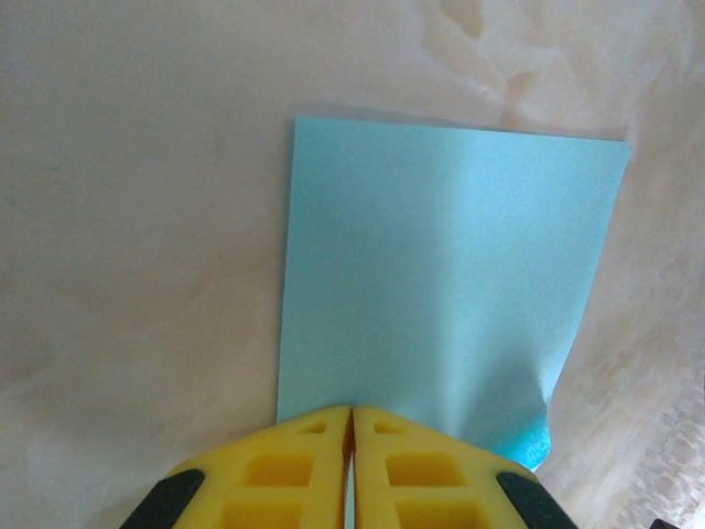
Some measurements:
If I'm looking through this camera, how far away is pixel [500, 474]? Measure in cm. Round it. Tell me briefly.

6 cm or so.

what is distance of pixel [240, 311] to the camera
Measure in cm. Round it. Tell me briefly.

That's 7 cm.

Say which is nearer to the lens: pixel [519, 183] or pixel [308, 52]. Tell me briefly.

The closer one is pixel [308, 52].

distance from pixel [240, 311] to pixel [519, 183]? Measure in cm. Round it. Tell me briefly.

My estimate is 6 cm.

depth of pixel [34, 476]
Measure in cm. Round it. Tell me briefly.

6 cm.

the depth at pixel [459, 474]? Measure in cm. Round it. Tell me briefly.

I'd estimate 6 cm.

How far off is pixel [575, 229] from whoever took this picture? Measure in cm. Round it. Tell me briefly.

Depth: 11 cm.

